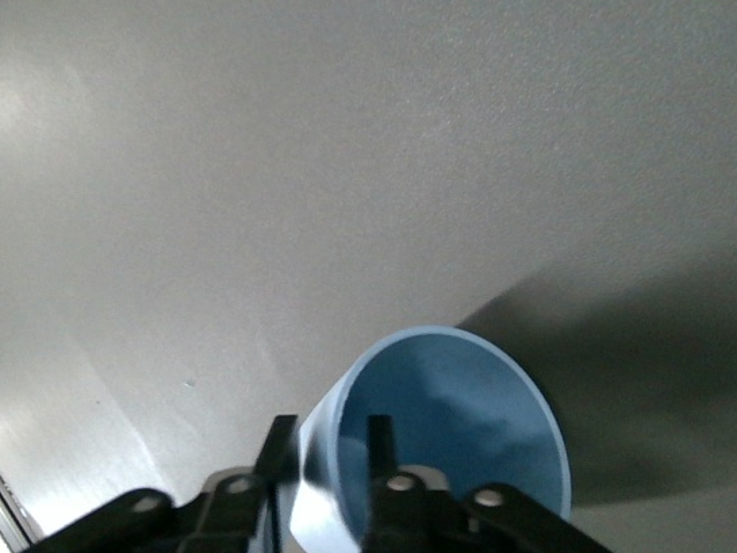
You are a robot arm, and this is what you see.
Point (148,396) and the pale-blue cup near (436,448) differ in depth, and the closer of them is the pale-blue cup near (436,448).
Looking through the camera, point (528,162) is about 15.5 cm away.
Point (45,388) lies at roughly 57.5 cm from the camera.
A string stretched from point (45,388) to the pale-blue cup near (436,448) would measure 55.1 cm.
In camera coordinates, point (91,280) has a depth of 38.9 cm.
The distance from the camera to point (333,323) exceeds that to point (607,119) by 9.8 cm.
